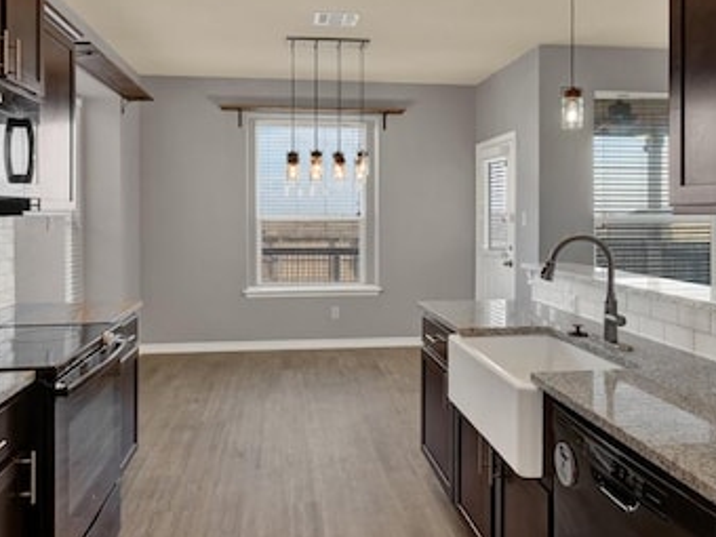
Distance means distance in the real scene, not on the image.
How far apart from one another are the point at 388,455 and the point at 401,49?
3269 millimetres

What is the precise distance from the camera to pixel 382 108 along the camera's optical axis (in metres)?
6.37

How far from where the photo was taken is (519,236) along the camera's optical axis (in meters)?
5.65

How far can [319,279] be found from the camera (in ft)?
22.3

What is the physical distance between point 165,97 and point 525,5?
3.81 metres

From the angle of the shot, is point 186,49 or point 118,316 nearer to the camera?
point 118,316

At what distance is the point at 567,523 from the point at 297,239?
17.0ft

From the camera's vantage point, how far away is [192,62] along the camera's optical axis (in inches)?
228

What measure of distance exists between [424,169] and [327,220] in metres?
1.17

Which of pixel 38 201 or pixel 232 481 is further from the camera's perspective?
pixel 232 481

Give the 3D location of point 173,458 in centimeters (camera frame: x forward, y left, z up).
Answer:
(390, 108, -110)

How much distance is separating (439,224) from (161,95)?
10.3 feet

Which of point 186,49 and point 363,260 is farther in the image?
point 363,260

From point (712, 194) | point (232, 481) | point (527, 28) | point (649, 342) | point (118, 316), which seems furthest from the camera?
point (527, 28)

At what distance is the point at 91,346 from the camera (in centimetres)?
249

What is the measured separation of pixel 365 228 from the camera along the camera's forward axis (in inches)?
266

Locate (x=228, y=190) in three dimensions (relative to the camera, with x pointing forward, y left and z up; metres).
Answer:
(6.50, 1.31, 0.81)

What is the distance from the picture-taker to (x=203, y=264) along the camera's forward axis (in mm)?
6534

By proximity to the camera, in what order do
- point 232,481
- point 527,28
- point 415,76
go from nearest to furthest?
1. point 232,481
2. point 527,28
3. point 415,76

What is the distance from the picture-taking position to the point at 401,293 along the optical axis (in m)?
6.81

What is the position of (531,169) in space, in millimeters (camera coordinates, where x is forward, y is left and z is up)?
(5297, -1492, 855)

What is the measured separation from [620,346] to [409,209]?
14.8 feet

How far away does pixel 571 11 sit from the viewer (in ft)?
13.7
